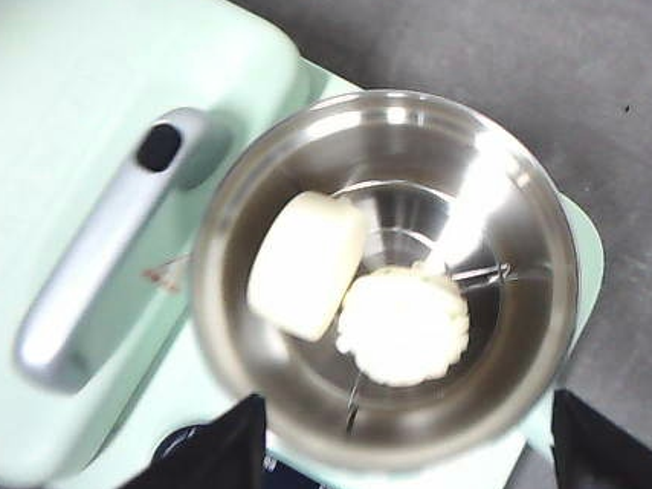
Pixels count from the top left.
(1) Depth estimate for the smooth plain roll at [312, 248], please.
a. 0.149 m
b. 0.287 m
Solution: b
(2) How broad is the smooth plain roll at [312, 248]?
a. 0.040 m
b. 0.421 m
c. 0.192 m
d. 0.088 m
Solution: a
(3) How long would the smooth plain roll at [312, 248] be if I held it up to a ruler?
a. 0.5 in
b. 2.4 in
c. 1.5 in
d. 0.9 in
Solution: b
